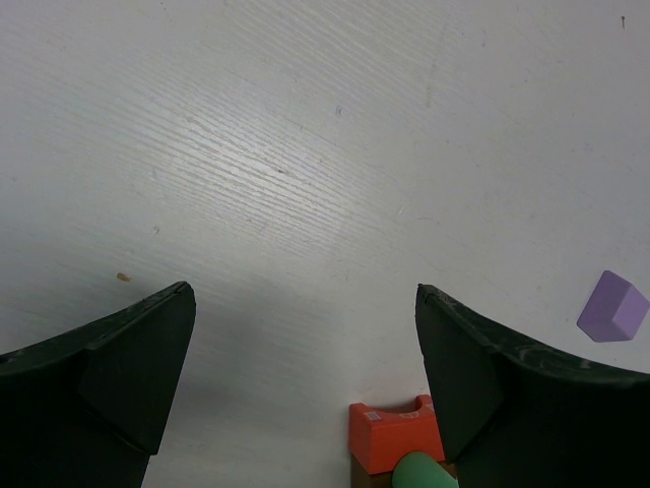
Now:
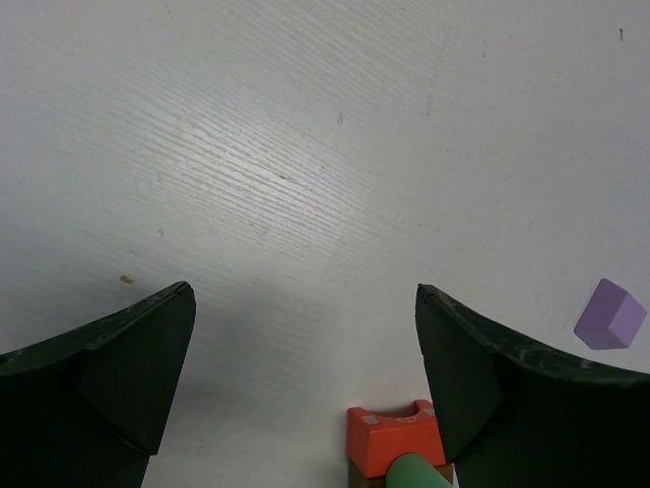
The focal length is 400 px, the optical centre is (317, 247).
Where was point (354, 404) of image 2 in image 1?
[356, 400]
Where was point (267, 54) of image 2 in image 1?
[263, 46]
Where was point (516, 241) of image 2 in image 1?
[518, 233]
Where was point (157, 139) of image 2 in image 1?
[152, 134]
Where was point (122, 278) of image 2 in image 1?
[118, 275]
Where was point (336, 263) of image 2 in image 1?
[336, 258]
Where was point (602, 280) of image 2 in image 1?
[605, 272]
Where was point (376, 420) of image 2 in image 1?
[378, 416]
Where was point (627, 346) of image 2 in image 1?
[630, 338]
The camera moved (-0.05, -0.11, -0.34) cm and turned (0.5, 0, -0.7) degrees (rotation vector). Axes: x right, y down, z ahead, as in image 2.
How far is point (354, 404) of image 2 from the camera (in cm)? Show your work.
Same point in image 1: (356, 400)
Lens distortion: small
With the camera's turn undone = (356, 400) rotated by (-0.5, 0, 0.7) degrees = (354, 404)
Shift in x = 354 - 354 = 0 px, too small to triangulate
Depth by eye ≈ 25.5 cm
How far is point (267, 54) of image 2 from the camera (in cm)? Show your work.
Same point in image 1: (263, 46)
Lens distortion: small
With the camera's turn undone = (263, 46) rotated by (-0.5, 0, 0.7) degrees = (266, 50)
Shift in y = 50 - 54 = -4 px, too small to triangulate
Depth by eye ≈ 22.5 cm
